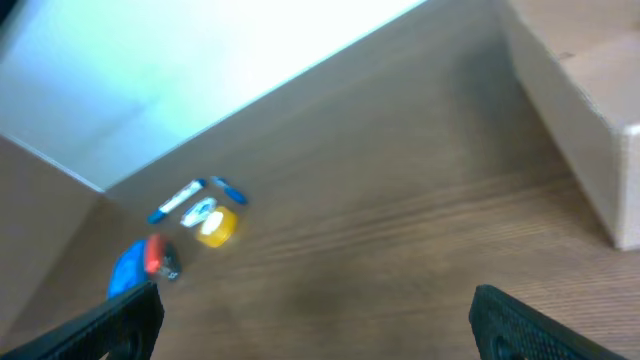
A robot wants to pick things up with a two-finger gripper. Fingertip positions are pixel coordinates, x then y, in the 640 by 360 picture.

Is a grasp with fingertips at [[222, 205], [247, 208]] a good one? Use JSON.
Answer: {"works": false, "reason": "slips"}

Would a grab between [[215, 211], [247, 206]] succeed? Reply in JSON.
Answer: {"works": false, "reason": "slips"}

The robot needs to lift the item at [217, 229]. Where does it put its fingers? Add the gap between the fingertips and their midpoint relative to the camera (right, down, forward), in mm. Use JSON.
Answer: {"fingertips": [[203, 252], [236, 206]], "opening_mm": 76, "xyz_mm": [-134, 70, 451]}

